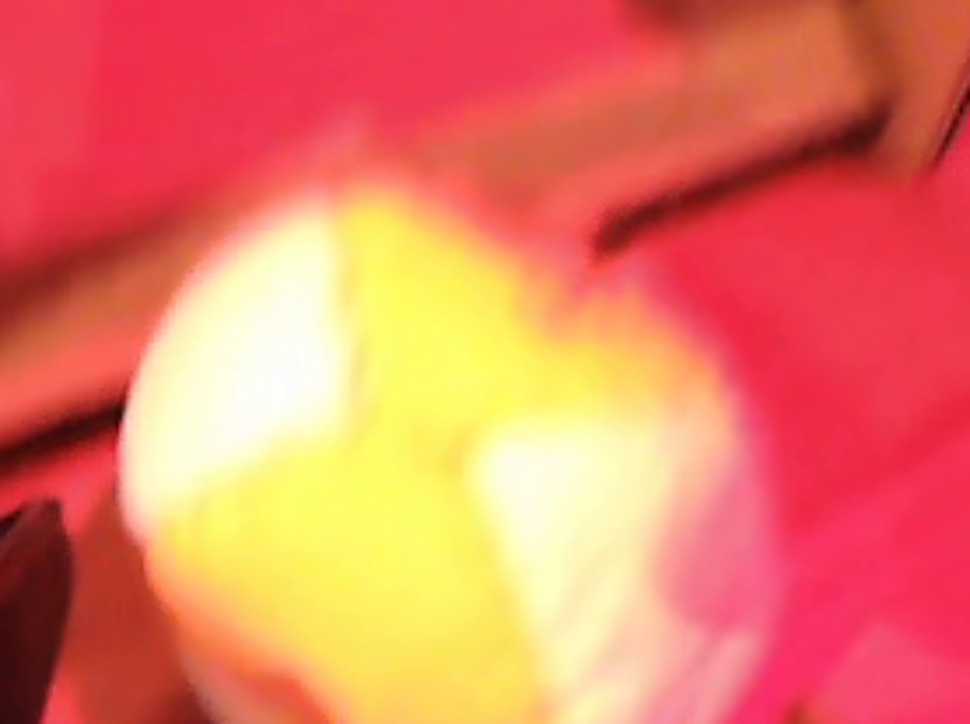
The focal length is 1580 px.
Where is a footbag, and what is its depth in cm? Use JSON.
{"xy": [446, 526], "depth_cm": 11.3}
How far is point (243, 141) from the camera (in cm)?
16.8
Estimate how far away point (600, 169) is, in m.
0.18
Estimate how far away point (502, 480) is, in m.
0.12
